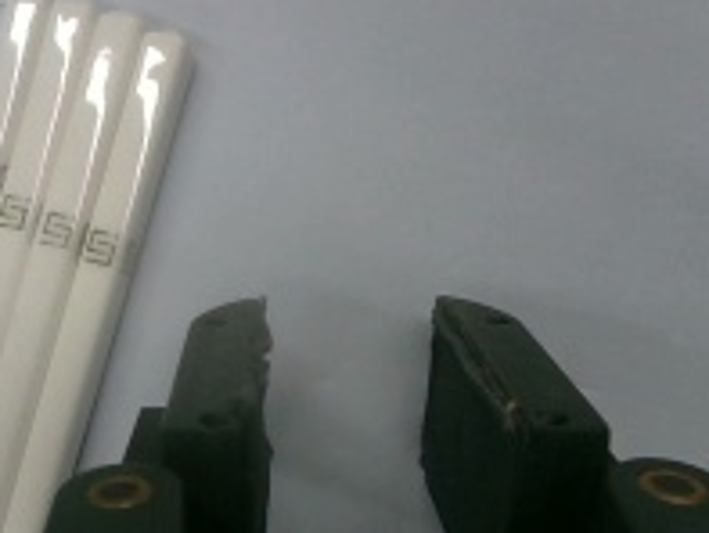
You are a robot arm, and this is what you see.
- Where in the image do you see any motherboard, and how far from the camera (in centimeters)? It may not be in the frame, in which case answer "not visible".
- not visible
